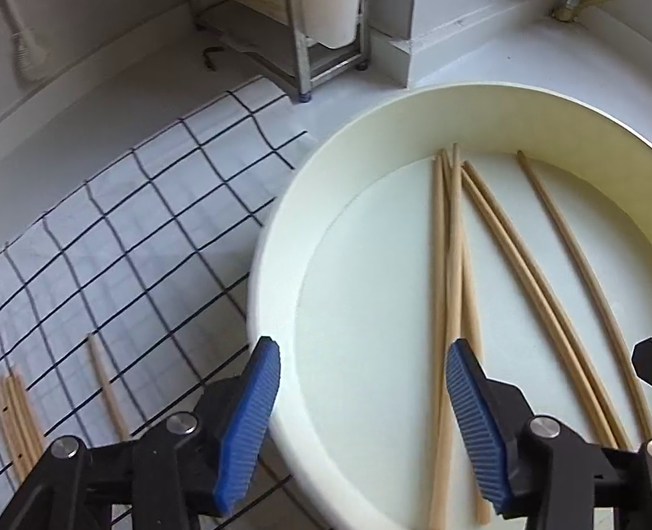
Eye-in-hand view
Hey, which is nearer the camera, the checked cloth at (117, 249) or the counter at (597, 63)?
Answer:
the checked cloth
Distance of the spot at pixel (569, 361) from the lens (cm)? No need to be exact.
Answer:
20 centimeters
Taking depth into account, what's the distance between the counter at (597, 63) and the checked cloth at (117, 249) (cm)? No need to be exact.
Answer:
54 centimeters
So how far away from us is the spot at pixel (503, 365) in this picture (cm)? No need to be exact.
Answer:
21 centimeters
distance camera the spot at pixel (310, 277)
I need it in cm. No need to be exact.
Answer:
24 centimeters
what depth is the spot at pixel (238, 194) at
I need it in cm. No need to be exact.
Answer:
30 centimeters
